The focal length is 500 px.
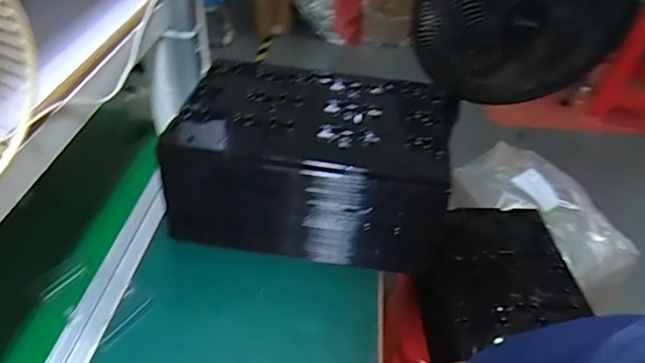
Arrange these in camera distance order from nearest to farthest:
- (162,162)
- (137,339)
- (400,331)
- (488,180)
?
(137,339) < (162,162) < (400,331) < (488,180)

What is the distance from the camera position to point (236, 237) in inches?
24.93

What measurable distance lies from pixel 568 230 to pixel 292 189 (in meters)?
0.628

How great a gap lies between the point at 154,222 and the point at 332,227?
21.9cm

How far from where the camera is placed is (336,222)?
59.5cm

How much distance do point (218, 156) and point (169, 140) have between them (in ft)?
0.189

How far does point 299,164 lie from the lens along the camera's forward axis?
1.830 feet

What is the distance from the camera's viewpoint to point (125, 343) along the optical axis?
20.52 inches

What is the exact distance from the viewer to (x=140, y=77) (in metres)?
0.770

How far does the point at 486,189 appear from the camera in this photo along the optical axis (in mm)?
1113

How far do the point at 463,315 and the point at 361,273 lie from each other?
0.231 meters

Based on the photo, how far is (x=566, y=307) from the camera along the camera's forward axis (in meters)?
0.767

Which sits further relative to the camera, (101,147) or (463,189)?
(463,189)

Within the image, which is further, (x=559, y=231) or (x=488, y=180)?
(x=488, y=180)

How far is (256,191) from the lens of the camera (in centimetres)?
59.2

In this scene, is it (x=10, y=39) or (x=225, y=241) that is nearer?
(x=10, y=39)

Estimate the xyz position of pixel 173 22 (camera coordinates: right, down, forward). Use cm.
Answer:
(-21.7, -23.0, 72.7)

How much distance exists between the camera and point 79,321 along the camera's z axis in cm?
53.9

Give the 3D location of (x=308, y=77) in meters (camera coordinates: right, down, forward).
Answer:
(-0.020, -0.149, 0.716)

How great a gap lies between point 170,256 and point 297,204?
17.4 cm

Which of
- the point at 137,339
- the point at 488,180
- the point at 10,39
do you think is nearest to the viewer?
the point at 10,39

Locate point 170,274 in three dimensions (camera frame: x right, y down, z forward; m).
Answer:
(-0.182, 0.110, 0.597)

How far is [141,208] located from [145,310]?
133mm
